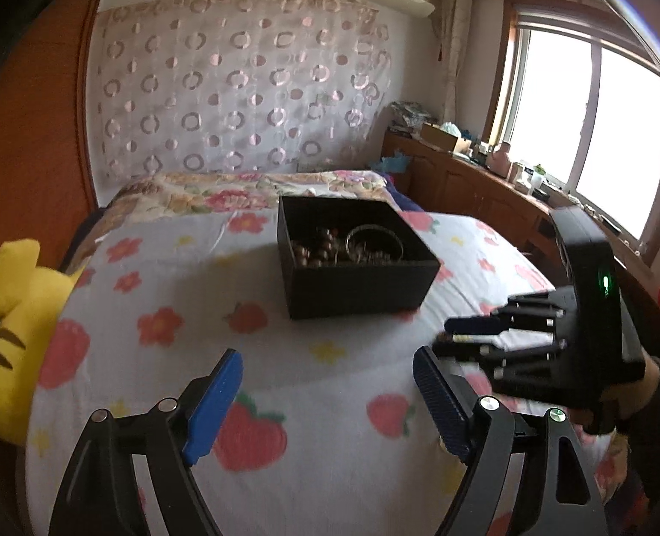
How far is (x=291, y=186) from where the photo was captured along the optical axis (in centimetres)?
118.4

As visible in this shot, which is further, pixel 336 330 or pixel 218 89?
pixel 218 89

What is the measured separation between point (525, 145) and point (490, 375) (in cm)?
207.5

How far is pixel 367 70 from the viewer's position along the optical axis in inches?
64.88

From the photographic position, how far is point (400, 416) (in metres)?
0.155

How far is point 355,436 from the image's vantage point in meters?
0.141

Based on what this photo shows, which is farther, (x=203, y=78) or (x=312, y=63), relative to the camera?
(x=312, y=63)

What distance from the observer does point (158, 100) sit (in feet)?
4.171

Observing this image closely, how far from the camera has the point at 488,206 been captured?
1303mm

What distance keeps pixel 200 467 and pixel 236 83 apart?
6.681 feet

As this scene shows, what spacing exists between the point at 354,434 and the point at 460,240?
348 mm

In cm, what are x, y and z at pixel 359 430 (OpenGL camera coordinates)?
(1.9, -10.3, -14.5)

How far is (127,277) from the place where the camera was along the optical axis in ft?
0.717

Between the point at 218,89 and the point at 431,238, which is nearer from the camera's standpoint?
the point at 431,238

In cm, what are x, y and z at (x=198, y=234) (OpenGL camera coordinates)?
(-16.3, 4.3, -29.7)

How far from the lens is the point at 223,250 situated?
0.276 m

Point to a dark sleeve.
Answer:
[658,419]

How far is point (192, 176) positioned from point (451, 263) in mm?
1259
